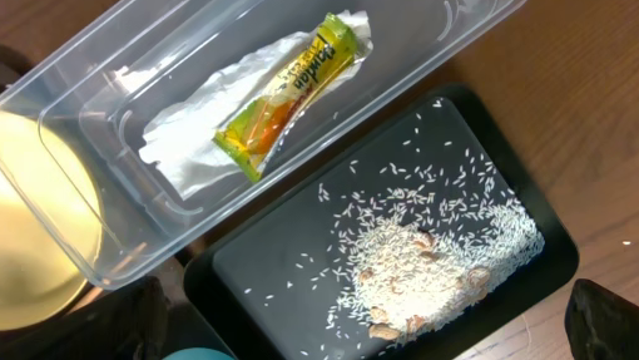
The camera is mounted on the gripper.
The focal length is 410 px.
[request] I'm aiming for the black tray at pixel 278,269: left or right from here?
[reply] left
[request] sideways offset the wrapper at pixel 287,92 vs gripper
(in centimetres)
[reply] left 5.6
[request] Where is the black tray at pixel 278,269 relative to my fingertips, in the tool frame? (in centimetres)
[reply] left 7.3, down 15.7, forward 21.1
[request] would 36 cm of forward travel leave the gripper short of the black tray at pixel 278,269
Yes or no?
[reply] No.
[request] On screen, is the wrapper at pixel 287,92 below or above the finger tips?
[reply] Above.
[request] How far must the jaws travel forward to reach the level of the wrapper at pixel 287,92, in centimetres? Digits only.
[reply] 22.3
